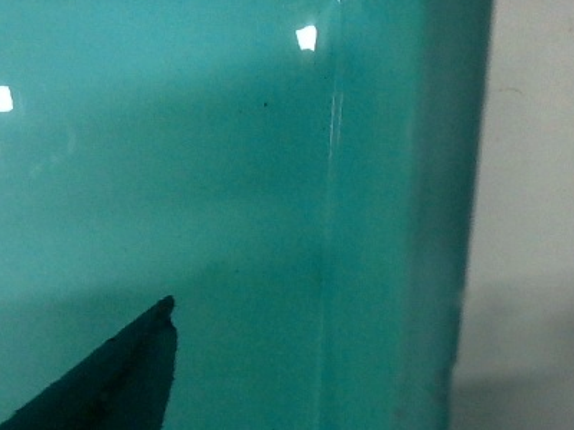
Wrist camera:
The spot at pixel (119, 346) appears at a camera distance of 3.6 inches.
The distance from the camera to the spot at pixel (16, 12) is 5.3 inches.
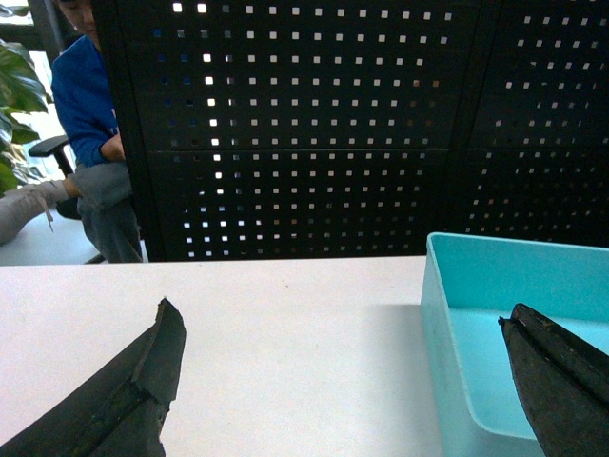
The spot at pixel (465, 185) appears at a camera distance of 32.5 inches.
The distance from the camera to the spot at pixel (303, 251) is 34.3 inches.
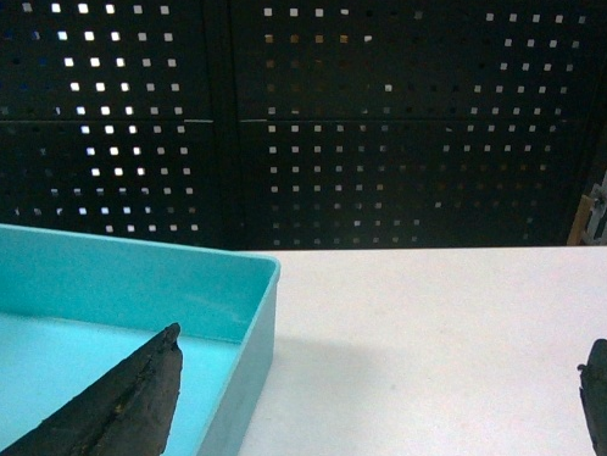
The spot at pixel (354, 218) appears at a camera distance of 35.2 inches.
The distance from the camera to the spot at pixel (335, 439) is 14.7 inches.
